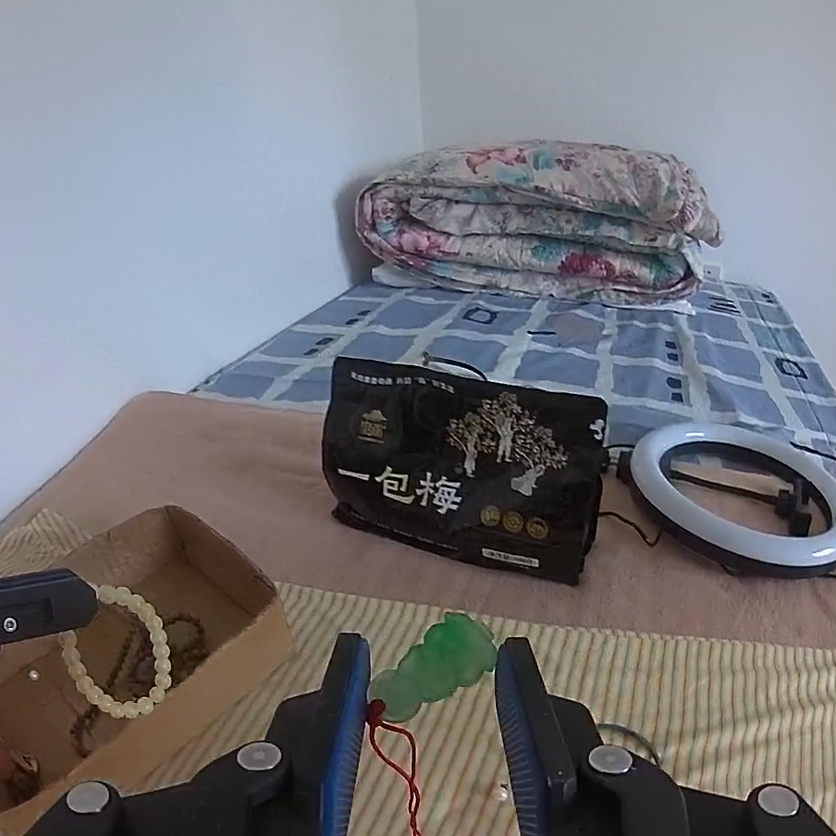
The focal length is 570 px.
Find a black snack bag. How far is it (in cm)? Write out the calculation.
Pixel: (473, 471)
Opposite edges: (445, 554), (476, 379)
Size in pixels = √((476 - 445)² + (554 - 379)²) = 178 px
Real size ≈ 14.7 cm
Distance = focal length × real size / size in pixels = 570 × 14.7 / 178 = 47.1 cm
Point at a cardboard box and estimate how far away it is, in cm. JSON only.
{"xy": [165, 554], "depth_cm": 46.2}
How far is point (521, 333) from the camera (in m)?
0.923
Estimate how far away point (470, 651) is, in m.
0.135
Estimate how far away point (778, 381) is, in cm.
80.5
